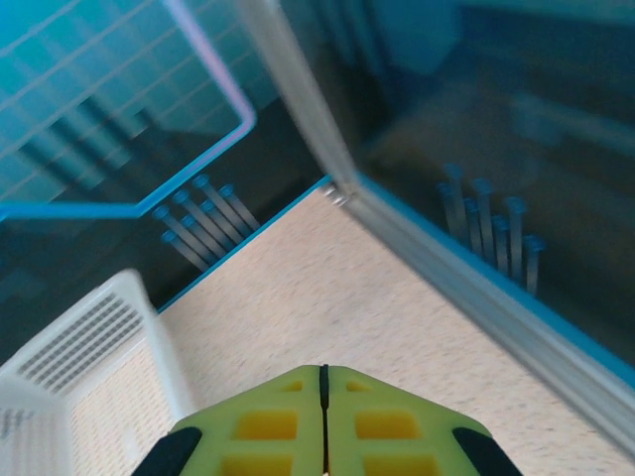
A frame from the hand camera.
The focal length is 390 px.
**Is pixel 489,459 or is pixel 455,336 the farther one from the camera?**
pixel 455,336

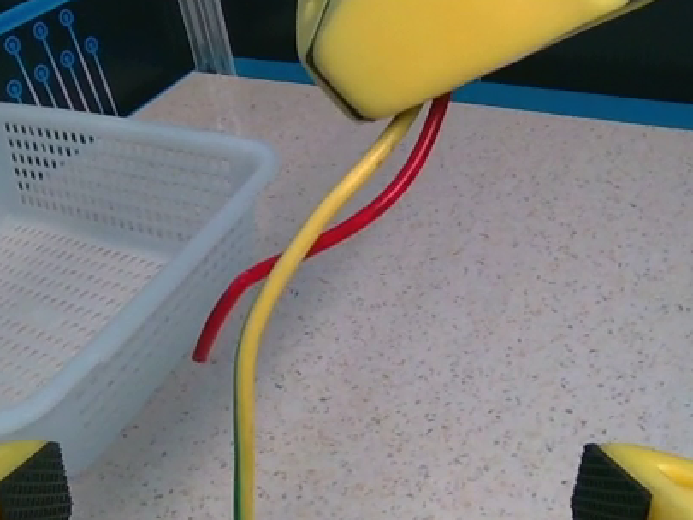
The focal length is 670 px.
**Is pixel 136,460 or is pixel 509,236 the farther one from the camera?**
pixel 509,236

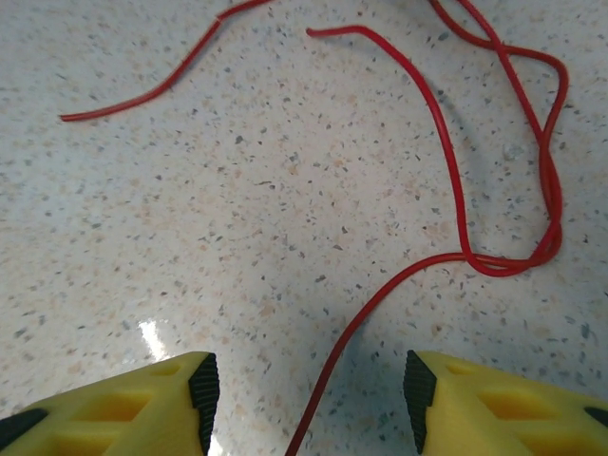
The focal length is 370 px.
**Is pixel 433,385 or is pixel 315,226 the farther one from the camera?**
pixel 315,226

